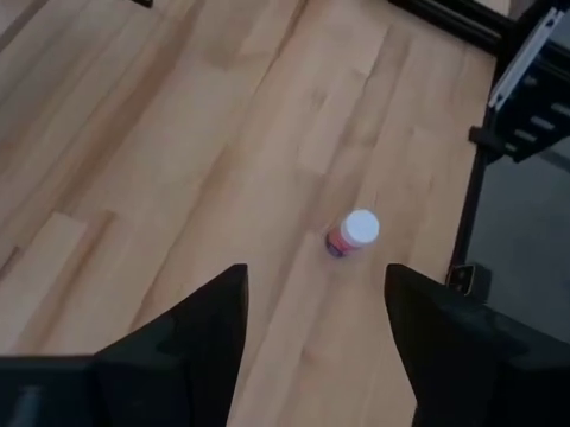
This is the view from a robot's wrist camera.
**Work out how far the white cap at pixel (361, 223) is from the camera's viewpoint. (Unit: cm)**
Approximately 42.1 cm.

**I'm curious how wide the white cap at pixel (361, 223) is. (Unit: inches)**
About 1.7 in.

